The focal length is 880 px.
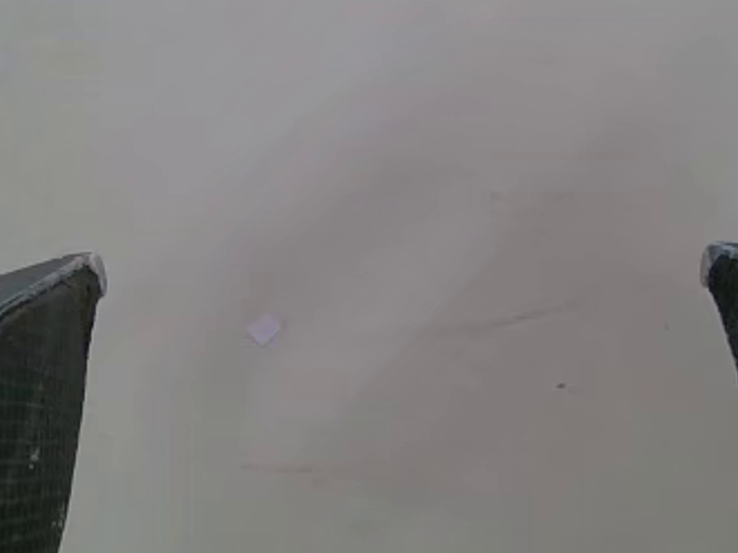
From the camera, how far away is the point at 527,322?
15.7cm

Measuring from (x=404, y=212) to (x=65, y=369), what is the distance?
94 mm

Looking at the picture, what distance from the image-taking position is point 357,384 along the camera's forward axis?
0.159 metres

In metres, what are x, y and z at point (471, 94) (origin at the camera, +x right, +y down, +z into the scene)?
(0.021, -0.037, 0.177)

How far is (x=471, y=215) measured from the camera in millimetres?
168

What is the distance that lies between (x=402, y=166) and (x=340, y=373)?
4.3cm

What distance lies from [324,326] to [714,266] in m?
0.080

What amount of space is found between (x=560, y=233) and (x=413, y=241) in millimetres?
27

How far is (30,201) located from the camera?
18.6 centimetres

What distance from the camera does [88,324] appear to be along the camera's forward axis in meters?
0.094

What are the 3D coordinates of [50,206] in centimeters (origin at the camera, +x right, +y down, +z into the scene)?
(-6.8, -1.5, 18.4)

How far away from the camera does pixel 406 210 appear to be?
171 millimetres

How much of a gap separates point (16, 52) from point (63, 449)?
0.477 feet

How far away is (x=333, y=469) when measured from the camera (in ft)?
0.503

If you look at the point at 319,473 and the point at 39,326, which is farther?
the point at 319,473

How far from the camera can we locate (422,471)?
150 millimetres

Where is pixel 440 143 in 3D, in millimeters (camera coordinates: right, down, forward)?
(14, -26, 174)

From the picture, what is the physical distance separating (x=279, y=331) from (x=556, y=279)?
52mm

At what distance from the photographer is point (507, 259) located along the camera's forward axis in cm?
16.3
